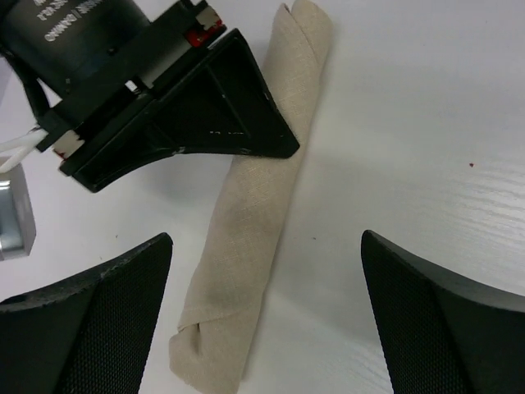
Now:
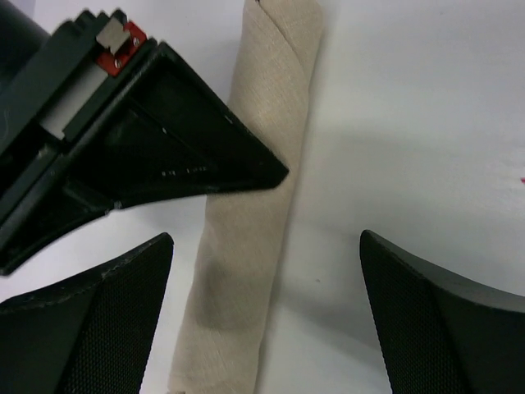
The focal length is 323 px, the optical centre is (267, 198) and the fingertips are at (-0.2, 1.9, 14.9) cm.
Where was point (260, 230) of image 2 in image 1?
[274, 189]
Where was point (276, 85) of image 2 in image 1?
[299, 77]
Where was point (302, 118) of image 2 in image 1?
[313, 106]
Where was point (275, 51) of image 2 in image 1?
[300, 51]
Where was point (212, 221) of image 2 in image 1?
[236, 177]
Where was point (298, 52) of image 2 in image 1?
[316, 55]
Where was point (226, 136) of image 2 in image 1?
[261, 110]
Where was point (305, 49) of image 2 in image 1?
[320, 54]
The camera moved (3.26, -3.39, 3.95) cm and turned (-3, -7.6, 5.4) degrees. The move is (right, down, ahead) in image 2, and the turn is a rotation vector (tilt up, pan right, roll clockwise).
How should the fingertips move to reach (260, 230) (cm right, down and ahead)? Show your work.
In image 1: (274, 189)
Lens distortion: small
Corrected for the turn = (274, 189) rotated by (3, 7.6, -5.4) degrees = (316, 169)
Parallax in y = 169 − 230 = -61 px
Pixels from centre = 169 − 198 = -29 px
Depth = (focal length × move down − pixels from centre × move ahead) / parallax = (323 × (-3.39) − (-29) × 3.95) / (-61) = (-1094.97 − (-114.55)) / (-61) = -980.42 / (-61) = 16.1 cm
Right of the camera = (x − centre x) × depth / focal length = (260 − 267) × 16.1 / 323 = -0.3 cm
Down from the camera = (y − centre y) × depth / focal length = (230 − 198) × 16.1 / 323 = 1.6 cm
From the fingertips = (right, down, depth) − fingertips = (-0.3, 1.6, 16.1) − (-0.2, 1.9, 14.9) = (-0.1, -0.3, 1.2) cm
Between the fingers? maybe
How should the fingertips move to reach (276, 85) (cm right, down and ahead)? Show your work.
In image 1: (299, 77)
Lens distortion: small
Corrected for the turn = (299, 77) rotated by (3, 7.6, -5.4) degrees = (331, 50)
Parallax in x = 331 − 276 = 55 px
Pixels from centre = 331 − 267 = 64 px
Depth = (focal length × move right − pixels from centre × move ahead) / parallax = (323 × 3.26 − 64 × 3.95) / 55 = (1052.98 − 252.8) / 55 = 800.18 / 55 = 14.5 cm
Right of the camera = (x − centre x) × depth / focal length = (276 − 267) × 14.5 / 323 = 0.4 cm
Down from the camera = (y − centre y) × depth / focal length = (85 − 198) × 14.5 / 323 = -5.1 cm
From the fingertips = (right, down, depth) − fingertips = (0.4, -5.1, 14.5) − (-0.2, 1.9, 14.9) = (0.6, -7.0, -0.4) cm
Between the fingers? no
